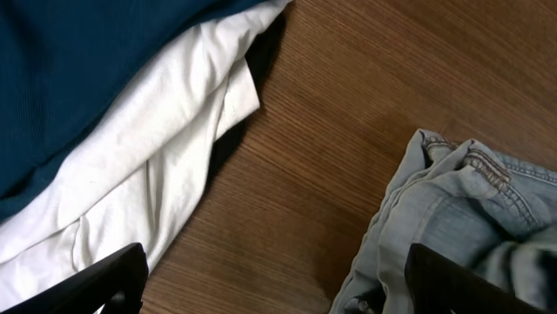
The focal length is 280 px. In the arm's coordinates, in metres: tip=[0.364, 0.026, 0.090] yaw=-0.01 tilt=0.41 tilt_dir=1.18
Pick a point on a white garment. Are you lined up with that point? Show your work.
White garment: pixel (157, 166)
Spot straight below the gripper: (253, 195)
Error right in the picture ≈ -0.059 m
Error up in the picture ≈ 0.022 m
Picture right, in the arm's axes = (cos(yaw), sin(yaw)) = (cos(-0.01), sin(-0.01)) = (1.000, -0.010)
Picture up, in the arm's axes = (-sin(yaw), cos(yaw)) = (0.010, 1.000)
Move = error right * picture right + error up * picture up = -0.059 * (1.000, -0.010) + 0.022 * (0.010, 1.000) = (-0.059, 0.023) m
New position = tip + move = (0.364, 0.026) + (-0.059, 0.023) = (0.305, 0.049) m
Length of the move = sqrt((-0.059)^2 + 0.023^2) = 0.063 m
Lined up (within 0.02 m)? 0.063 >= 0.02, so no
